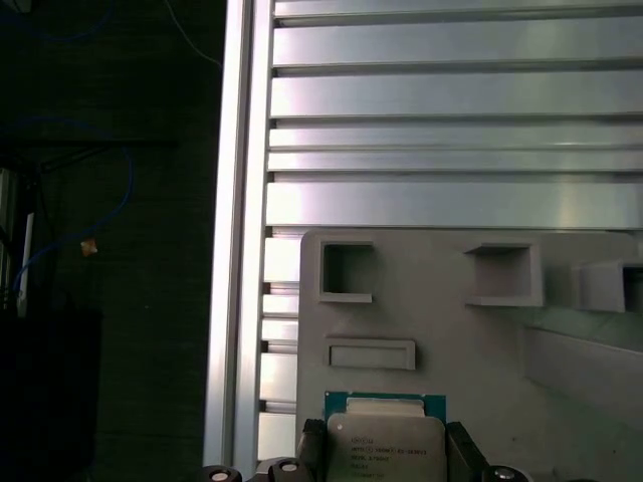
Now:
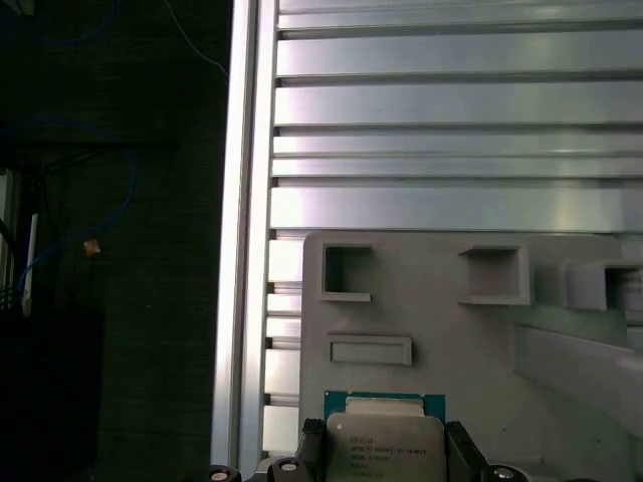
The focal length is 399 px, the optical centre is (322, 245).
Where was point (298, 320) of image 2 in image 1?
[296, 323]
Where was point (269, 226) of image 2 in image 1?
[265, 223]
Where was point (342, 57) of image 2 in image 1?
[341, 46]
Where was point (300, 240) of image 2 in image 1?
[298, 238]
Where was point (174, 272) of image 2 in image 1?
[172, 272]
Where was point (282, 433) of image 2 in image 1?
[278, 439]
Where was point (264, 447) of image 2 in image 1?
[259, 453]
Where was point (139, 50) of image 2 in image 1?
[137, 48]
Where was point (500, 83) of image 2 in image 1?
[508, 73]
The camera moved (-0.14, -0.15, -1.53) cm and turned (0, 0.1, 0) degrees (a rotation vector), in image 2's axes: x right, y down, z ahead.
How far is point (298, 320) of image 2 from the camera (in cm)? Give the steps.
In image 1: (296, 323)
Lens distortion: small
With the camera's turn undone = (296, 323) rotated by (0, -0.1, 0) degrees = (295, 323)
Parallax in x = 295 - 298 = -3 px, too small to triangulate
Depth by eye: about 28.8 cm
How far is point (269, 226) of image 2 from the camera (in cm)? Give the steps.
In image 1: (265, 223)
Lens distortion: small
With the camera's turn undone = (265, 223) rotated by (0, -0.1, 0) degrees = (264, 223)
Parallax in x = 264 - 269 = -5 px, too small to triangulate
Depth by eye: about 29.9 cm
